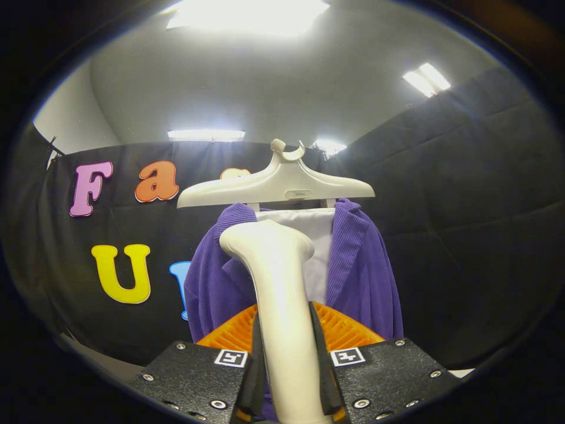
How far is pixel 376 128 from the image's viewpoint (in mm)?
811

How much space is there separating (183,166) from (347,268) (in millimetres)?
911

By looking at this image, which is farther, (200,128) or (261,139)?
(261,139)

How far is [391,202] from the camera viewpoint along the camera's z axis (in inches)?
28.90

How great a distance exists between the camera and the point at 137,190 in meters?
0.711

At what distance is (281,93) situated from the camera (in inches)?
75.74

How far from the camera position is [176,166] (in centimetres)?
83.7

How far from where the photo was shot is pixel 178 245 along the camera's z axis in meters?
0.722

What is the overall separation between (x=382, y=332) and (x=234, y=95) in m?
2.575

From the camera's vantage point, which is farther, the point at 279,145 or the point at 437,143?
the point at 437,143

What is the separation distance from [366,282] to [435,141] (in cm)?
66.4

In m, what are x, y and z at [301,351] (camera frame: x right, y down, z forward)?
(0.009, 0.084, 0.076)

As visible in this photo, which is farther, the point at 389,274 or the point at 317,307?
the point at 389,274

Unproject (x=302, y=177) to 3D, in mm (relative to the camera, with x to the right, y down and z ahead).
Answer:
(36, -71, 341)

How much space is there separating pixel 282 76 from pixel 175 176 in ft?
5.892

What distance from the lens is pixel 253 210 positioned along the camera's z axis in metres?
0.283

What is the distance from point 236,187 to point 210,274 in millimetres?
162

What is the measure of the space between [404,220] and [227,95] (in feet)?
7.623

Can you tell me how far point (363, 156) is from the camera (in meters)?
0.914

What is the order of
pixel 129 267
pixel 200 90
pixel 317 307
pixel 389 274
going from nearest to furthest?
pixel 317 307
pixel 389 274
pixel 129 267
pixel 200 90

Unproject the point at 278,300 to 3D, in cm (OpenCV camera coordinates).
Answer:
(-0.3, 6.5, 11.2)

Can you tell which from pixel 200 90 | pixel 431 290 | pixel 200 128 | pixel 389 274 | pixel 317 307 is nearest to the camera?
pixel 317 307

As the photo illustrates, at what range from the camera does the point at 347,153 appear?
1042 millimetres
